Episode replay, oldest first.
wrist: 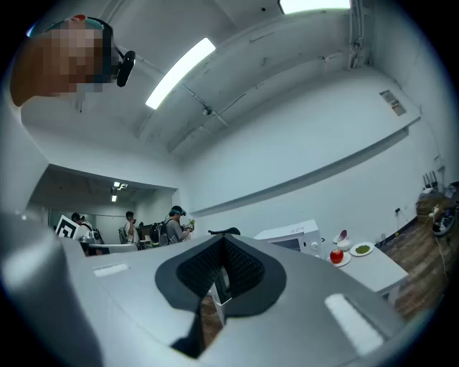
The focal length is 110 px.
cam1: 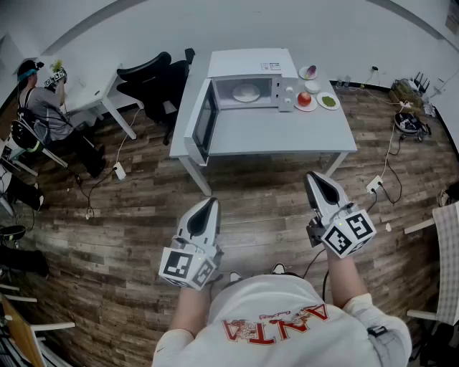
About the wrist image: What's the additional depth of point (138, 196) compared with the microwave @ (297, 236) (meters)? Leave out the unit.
4.55
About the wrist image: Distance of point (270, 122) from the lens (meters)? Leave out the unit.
1.68
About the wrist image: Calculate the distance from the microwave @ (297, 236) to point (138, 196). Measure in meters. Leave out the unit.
7.14
